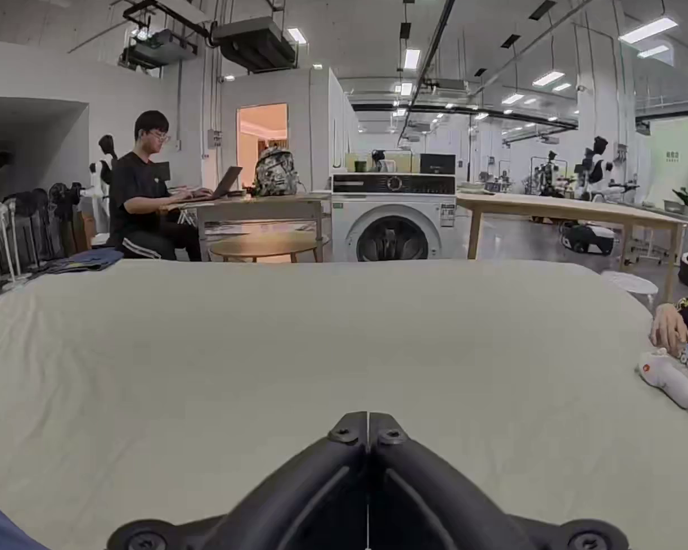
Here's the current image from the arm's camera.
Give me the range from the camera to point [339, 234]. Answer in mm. 1522 mm.
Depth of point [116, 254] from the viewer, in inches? 43.3 in.
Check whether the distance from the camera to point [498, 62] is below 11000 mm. Yes.
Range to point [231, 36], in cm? 416.4 cm.
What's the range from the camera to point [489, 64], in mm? 7019 mm.
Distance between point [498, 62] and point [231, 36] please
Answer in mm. 7031 mm.
